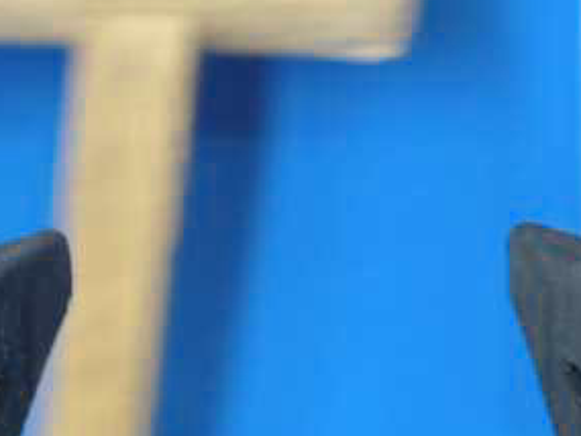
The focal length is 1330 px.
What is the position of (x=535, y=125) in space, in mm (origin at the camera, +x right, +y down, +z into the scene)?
(54, -21, 293)

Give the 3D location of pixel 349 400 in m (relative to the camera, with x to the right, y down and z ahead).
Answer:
(0.012, 0.037, 0.268)

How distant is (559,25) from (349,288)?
0.080m

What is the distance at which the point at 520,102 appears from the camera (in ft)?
0.969

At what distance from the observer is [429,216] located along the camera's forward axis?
28.5cm

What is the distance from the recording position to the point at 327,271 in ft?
0.919

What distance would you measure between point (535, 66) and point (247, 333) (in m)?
0.090

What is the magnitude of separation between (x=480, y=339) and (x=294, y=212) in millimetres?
48

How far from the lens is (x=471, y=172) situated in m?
0.289

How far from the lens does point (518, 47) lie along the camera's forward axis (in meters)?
0.300

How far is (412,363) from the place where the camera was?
27.2 centimetres

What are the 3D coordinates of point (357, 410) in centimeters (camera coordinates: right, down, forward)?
(1.4, 3.9, 26.7)

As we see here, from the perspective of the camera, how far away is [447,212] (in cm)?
28.5

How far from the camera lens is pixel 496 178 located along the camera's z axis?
0.288 m

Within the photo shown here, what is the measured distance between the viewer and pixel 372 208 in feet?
0.937
